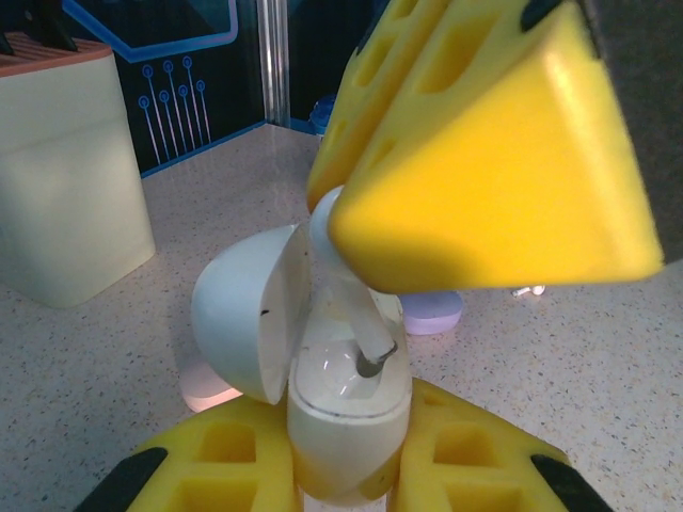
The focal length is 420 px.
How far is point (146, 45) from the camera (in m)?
0.57
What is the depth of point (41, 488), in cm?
25.2
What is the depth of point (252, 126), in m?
0.81
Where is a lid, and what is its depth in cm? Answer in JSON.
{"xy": [252, 292], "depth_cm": 6.0}
